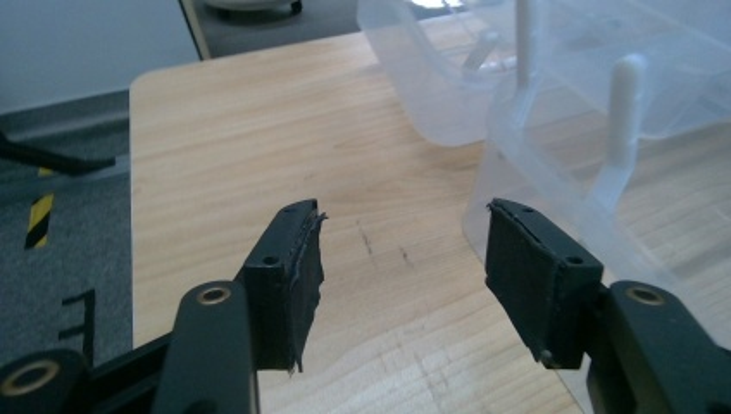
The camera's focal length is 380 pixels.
1. Find the distance between the surface at (354, 142) and the camera.
A. 27.7 in
B. 12.7 in
B
2. Need to know if the surface at (300, 40) is further from the camera than the surface at (11, 206).
A. No
B. Yes
B
3. Tell me the distance from the viewpoint to the surface at (495, 190).
A. 8.6 in
B. 6.0 in
A
4. What is the distance between the camera and the surface at (418, 178)?
A. 6.3 in
B. 11.8 in
C. 21.9 in
B
5. What is the Euclidean distance between the surface at (418, 178) and the surface at (143, 47)?
A. 32.5 in
B. 49.7 in
C. 21.3 in
D. 13.9 in
B
6. For this photo, is the surface at (252, 207) or the surface at (143, 47) closer to the camera?
A. the surface at (143, 47)
B. the surface at (252, 207)
B
7. Work out how far the surface at (300, 40) is from the surface at (354, 142).
A. 92.5 in
B. 57.5 in
B
